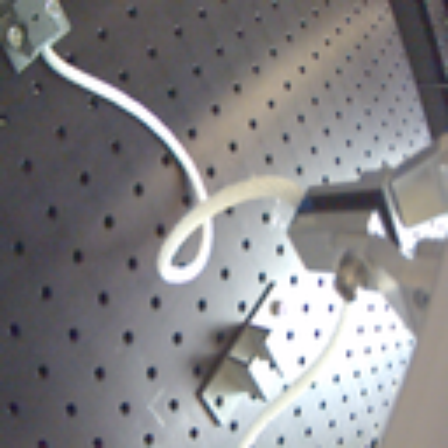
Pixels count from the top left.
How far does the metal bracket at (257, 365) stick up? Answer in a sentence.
As it sits, the metal bracket at (257, 365) is 2.9 centimetres tall.
